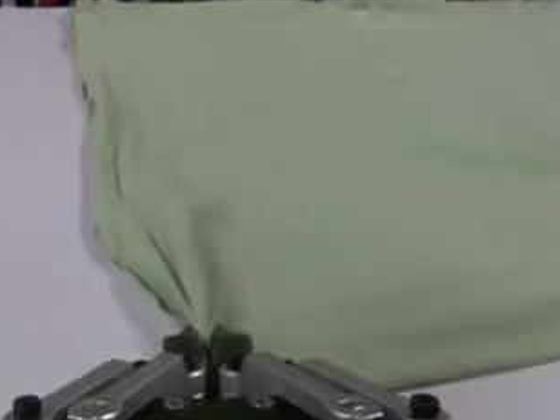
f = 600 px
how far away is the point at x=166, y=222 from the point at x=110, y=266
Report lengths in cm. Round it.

4 centimeters

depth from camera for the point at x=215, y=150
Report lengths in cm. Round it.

36 centimeters

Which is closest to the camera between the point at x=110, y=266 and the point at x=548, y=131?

The point at x=110, y=266

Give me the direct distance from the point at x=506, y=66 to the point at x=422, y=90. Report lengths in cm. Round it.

10 centimeters

